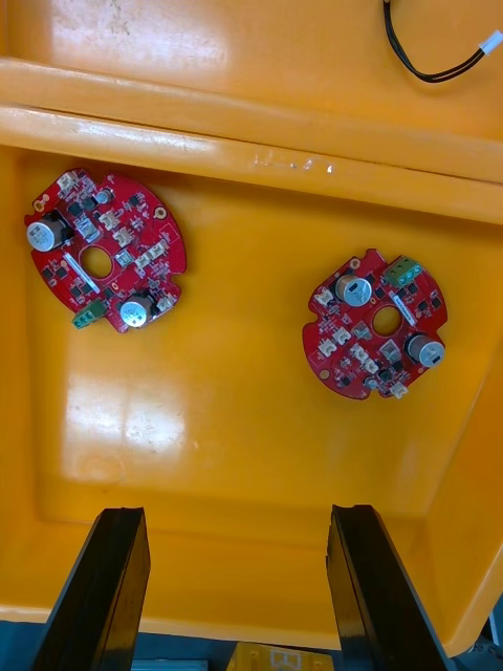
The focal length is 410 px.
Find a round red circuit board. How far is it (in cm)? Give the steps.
Location: (346, 350)
Edge pixels: (320, 377), (431, 277)
Span in pixels = √((431 - 320)² + (377 - 277)²) = 149 px
Physical span ≈ 9.0 cm
Depth = focal length · physical span / span in pixels = 410 · 9.0 / 149 = 24.8 cm
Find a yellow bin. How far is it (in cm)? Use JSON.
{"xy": [269, 152], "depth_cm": 16.2}
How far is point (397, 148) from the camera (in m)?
0.162
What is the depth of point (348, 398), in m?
0.279
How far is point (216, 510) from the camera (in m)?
0.317
